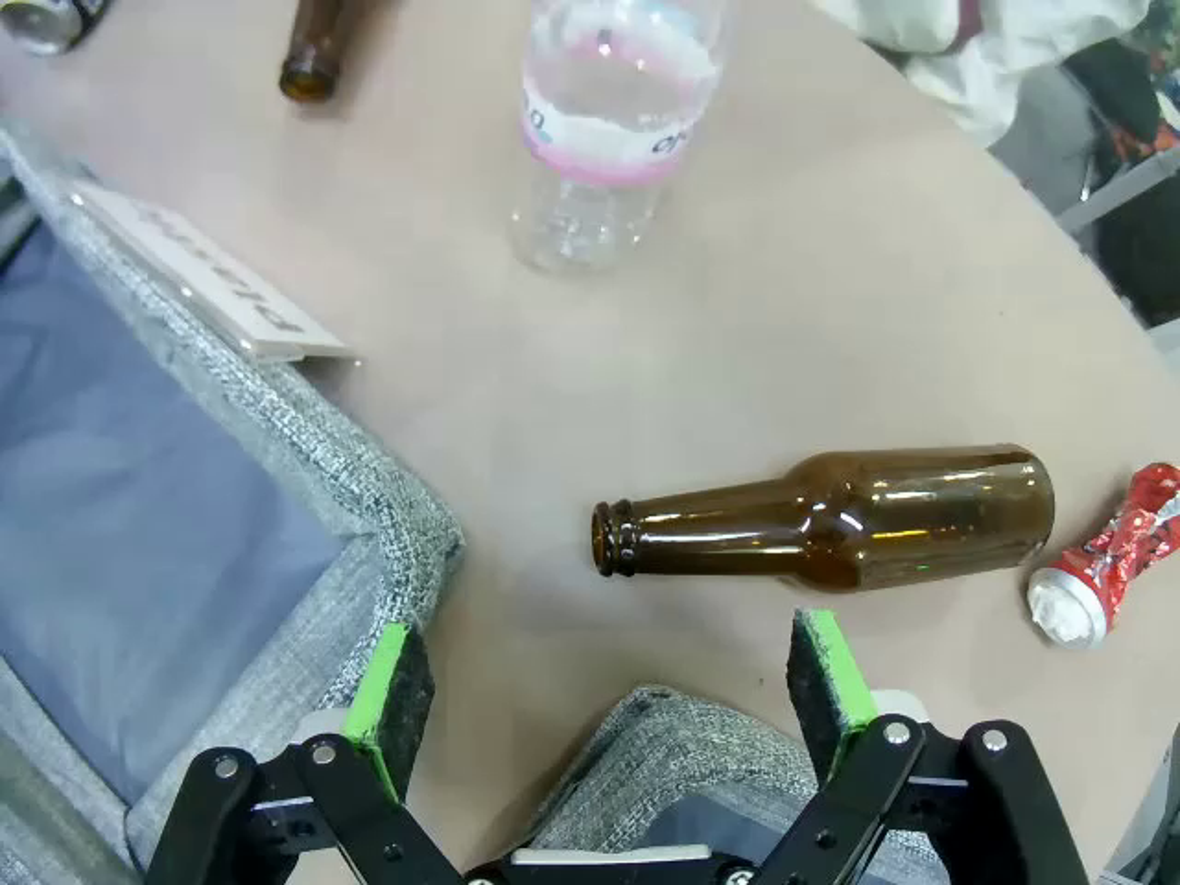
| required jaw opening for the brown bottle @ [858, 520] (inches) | 2.0 |
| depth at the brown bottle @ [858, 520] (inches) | 8.9 |
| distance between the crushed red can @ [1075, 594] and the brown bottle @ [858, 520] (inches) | 5.3 |
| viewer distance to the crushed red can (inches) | 9.7 |
